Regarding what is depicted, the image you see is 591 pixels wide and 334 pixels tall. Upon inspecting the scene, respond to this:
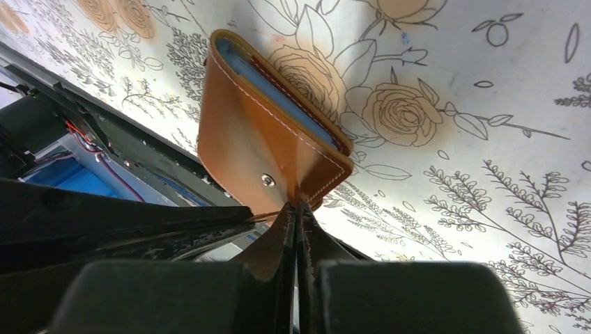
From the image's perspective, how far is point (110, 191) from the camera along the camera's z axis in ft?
2.301

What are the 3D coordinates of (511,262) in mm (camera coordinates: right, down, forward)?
(87, 38, 122)

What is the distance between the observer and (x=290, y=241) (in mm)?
96

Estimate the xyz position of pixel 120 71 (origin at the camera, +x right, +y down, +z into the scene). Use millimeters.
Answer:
(-129, -72, 217)

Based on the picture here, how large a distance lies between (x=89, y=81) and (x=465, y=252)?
32.3 centimetres

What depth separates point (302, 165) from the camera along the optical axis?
12.7 centimetres

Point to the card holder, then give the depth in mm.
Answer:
[257,139], 132 mm

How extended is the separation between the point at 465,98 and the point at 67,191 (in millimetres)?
130

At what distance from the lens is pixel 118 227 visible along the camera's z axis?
4.20 inches

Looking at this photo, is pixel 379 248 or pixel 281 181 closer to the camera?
pixel 281 181

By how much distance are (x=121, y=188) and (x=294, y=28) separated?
0.627 meters

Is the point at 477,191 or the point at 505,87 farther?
the point at 477,191

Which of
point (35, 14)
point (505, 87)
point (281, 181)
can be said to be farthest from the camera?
point (35, 14)

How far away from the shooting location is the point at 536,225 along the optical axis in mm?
103

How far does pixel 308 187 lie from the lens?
0.435ft

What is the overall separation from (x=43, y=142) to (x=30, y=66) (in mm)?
95

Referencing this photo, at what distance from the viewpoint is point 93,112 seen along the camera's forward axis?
339 mm

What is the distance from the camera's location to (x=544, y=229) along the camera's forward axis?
10.2cm
